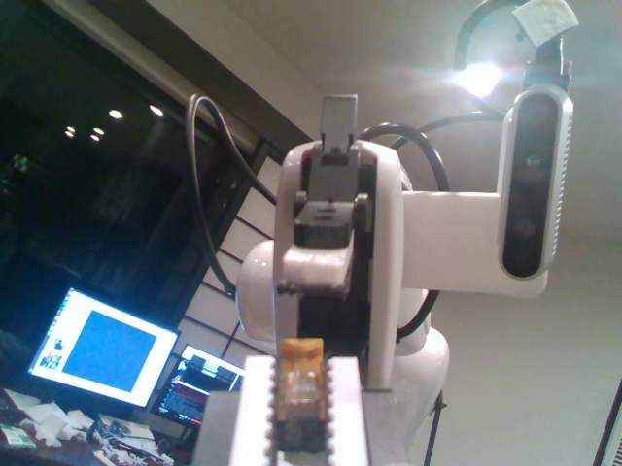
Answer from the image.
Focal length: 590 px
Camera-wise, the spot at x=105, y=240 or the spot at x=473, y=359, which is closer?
the spot at x=105, y=240
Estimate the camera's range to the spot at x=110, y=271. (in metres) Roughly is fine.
2.6 meters
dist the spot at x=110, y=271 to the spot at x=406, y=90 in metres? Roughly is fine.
1.5 meters
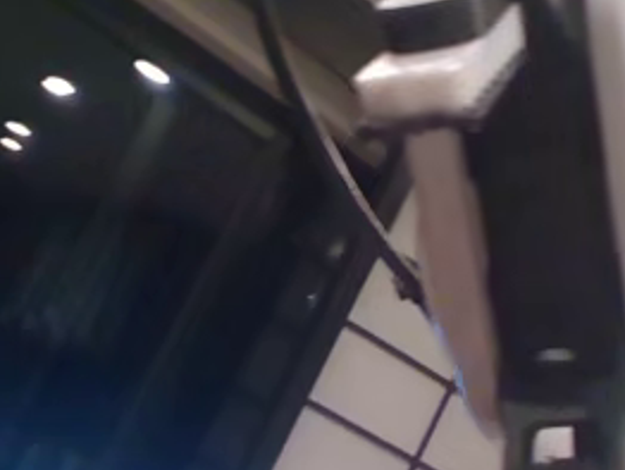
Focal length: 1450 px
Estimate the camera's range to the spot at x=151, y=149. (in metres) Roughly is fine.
2.8 meters
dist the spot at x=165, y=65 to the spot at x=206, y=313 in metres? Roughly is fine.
0.5 meters
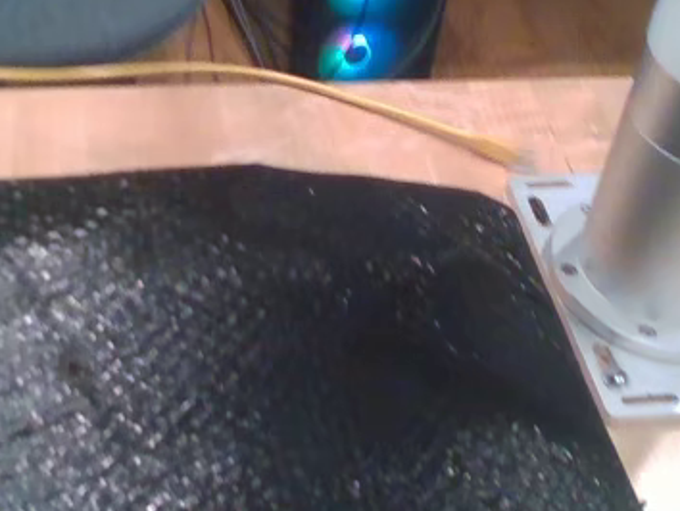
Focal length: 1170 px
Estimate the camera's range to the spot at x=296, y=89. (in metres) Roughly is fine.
0.8 meters
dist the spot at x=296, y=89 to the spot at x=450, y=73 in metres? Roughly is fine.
1.4 meters
